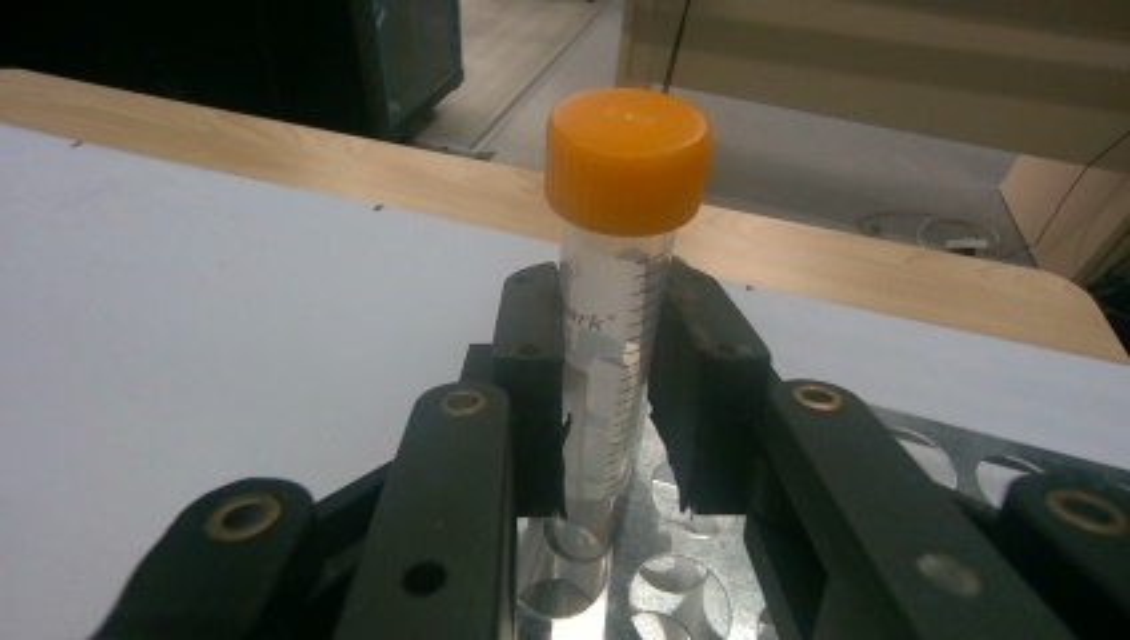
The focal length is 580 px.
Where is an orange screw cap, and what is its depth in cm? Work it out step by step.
Location: (627, 153)
Endpoints: (547, 162), (707, 162)
Apparent size = 707 − 547 = 160 px
True size ≈ 1.8 cm
Depth = focal length × true size / apparent size = 580 × 1.8 / 160 = 6.5 cm
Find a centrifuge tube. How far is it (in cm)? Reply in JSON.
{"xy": [614, 308], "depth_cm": 7.6}
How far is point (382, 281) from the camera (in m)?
0.274
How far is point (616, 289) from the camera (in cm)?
7.4
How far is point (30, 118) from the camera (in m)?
0.401
